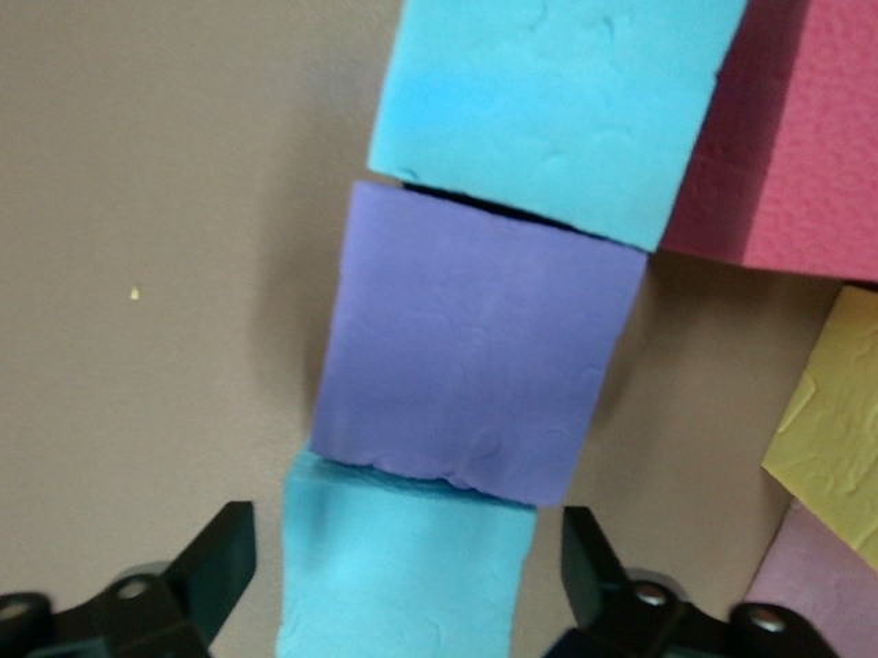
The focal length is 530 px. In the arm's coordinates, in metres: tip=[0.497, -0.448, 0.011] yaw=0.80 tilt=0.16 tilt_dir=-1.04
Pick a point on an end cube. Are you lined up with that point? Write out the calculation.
End cube: at (397, 540)
Spot straight below the gripper: (409, 535)
Offset right in the image ~ 0.002 m
Offset up in the image ~ 0.027 m
Image right, in the arm's axes = (cos(yaw), sin(yaw)) = (cos(0.80), sin(0.80)) = (0.697, 0.717)
Image up, in the arm's axes = (-sin(yaw), cos(yaw)) = (-0.717, 0.697)
Move = offset right * image right + offset up * image up = 0.002 * (0.697, 0.717) + 0.027 * (-0.717, 0.697) = (-0.018, 0.020) m
Goal = tip + move = (0.497, -0.448) + (-0.018, 0.020) = (0.479, -0.428) m
Length of the move = sqrt((-0.018)**2 + 0.020**2) = 0.027 m
Lined up (within 0.02 m)? 0.027 >= 0.02, so no
